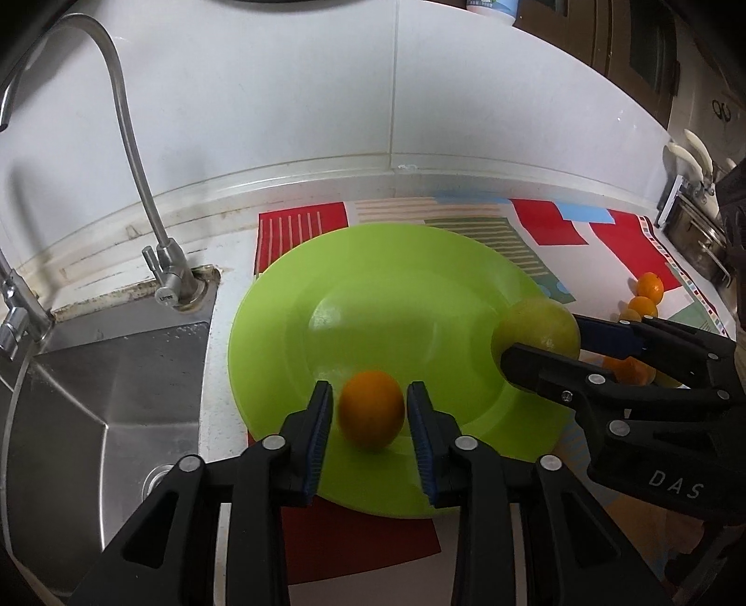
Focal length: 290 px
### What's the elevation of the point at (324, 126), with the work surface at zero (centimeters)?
It's 7.9 centimetres up.

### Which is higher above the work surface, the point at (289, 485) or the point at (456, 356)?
It's the point at (289, 485).

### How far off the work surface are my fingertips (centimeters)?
The tips are 2.2 centimetres up.

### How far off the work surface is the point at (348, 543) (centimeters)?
It's 0.0 centimetres up.

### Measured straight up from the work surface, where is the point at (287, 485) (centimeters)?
It's 6.3 centimetres up.

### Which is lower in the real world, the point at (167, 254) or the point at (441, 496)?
It's the point at (167, 254).

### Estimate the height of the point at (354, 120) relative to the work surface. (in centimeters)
It's 8.5 centimetres up.

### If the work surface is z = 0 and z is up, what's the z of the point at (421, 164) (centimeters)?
Its height is 3.6 centimetres.

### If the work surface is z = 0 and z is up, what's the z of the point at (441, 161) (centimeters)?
It's 4.1 centimetres up.

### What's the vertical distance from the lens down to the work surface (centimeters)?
It's 14.5 centimetres up.

